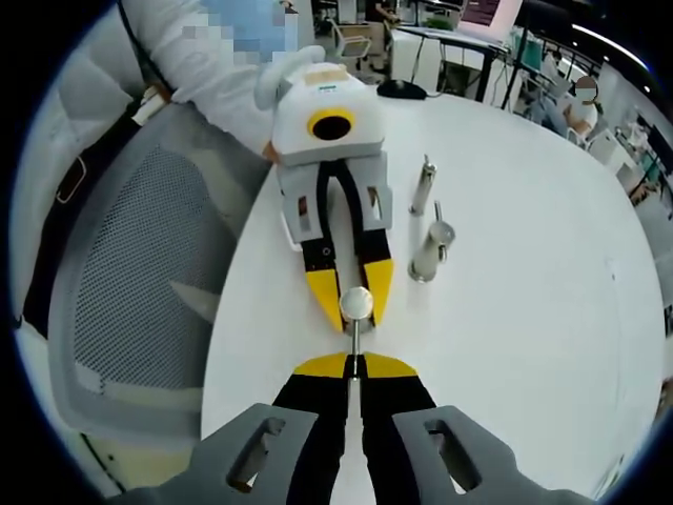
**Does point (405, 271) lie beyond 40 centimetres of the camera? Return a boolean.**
false

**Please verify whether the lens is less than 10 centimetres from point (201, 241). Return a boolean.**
false

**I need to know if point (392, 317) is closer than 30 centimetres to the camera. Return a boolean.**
true

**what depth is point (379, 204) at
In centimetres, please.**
15.6 centimetres

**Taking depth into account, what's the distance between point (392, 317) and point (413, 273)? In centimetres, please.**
4.5 centimetres

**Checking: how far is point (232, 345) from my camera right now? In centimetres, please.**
17.3 centimetres

